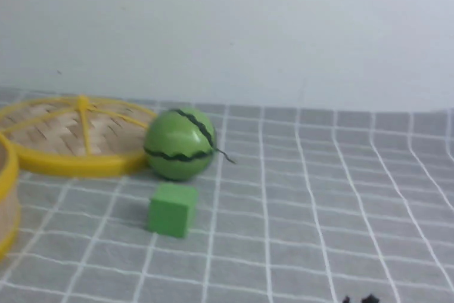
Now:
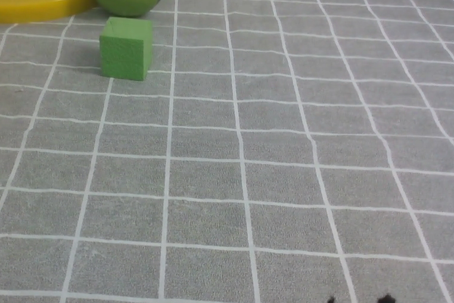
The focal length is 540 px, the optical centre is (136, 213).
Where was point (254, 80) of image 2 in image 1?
[286, 247]
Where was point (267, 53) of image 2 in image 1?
[299, 224]
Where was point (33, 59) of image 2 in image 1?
[86, 212]
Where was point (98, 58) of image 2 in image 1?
[146, 215]
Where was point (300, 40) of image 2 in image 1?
[331, 214]
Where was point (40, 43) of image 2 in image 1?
[94, 197]
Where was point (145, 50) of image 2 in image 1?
[189, 214]
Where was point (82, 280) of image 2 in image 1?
out of view
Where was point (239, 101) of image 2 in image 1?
[272, 266]
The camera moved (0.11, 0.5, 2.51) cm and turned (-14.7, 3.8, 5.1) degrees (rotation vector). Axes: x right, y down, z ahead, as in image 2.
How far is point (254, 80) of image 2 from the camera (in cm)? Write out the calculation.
Match in image 1: (286, 247)
Lens distortion: small
Corrected for the turn = (286, 247) rotated by (14.7, -3.8, -5.1) degrees = (247, 96)
Disparity in y = 96 − 80 = 16 px
Pixels from centre = 96 − 213 = -117 px
Depth = (focal length × move down − pixels from centre × move ahead) / disparity = (540 × 0.5 − (-117) × 2.51) / 16 = (270 − (-293.67)) / 16 = 563.67 / 16 = 35.2 cm
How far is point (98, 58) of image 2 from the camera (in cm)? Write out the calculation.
Match in image 1: (146, 215)
Lens distortion: small
Corrected for the turn = (146, 215) rotated by (14.7, -3.8, -5.1) degrees = (104, 74)
Disparity in y = 74 − 58 = 16 px
Pixels from centre = 74 − 213 = -139 px
Depth = (focal length × move down − pixels from centre × move ahead) / disparity = (540 × 0.5 − (-139) × 2.51) / 16 = (270 − (-348.89)) / 16 = 618.89 / 16 = 38.7 cm
